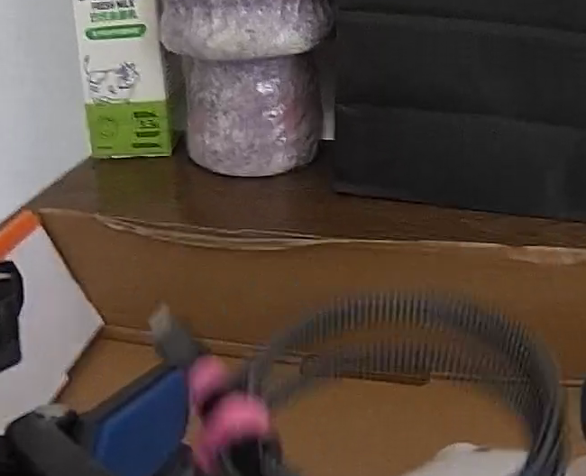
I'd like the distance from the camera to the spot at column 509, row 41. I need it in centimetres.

39.7 centimetres

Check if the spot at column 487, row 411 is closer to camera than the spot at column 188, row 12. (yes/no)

Yes

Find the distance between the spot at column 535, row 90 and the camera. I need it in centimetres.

40.4 centimetres

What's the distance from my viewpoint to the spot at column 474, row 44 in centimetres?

40.6 centimetres

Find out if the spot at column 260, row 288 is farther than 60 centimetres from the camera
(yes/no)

No

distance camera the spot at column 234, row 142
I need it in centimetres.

49.9 centimetres

